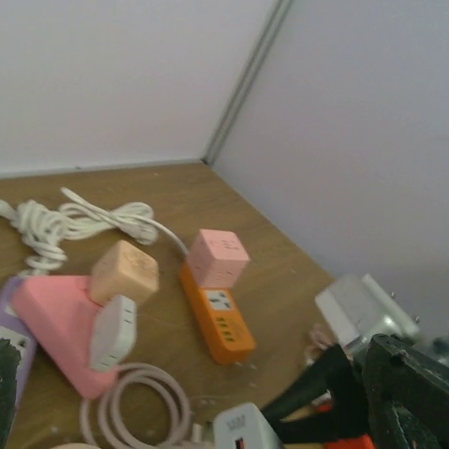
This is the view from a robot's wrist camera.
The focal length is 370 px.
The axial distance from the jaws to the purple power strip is 202 millimetres.
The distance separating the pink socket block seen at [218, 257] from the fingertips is 389 millimetres.
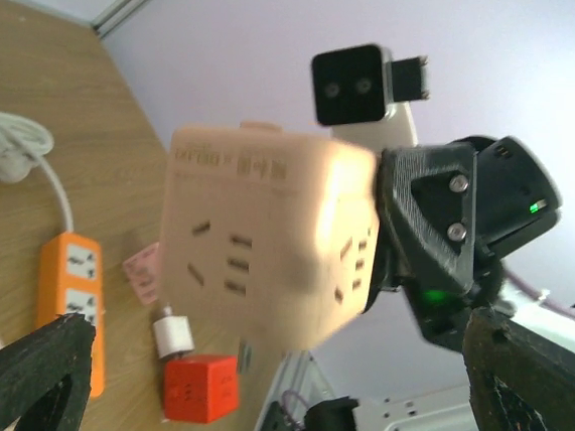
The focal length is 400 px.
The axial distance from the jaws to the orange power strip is 230 millimetres.
